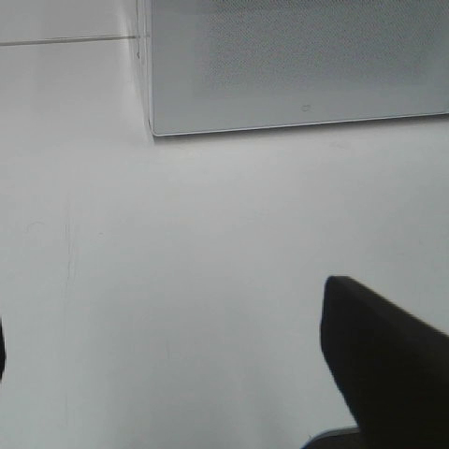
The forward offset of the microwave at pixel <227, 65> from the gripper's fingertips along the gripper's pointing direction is 388 mm.
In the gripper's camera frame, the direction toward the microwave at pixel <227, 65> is up.
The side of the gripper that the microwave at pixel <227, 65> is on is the right.
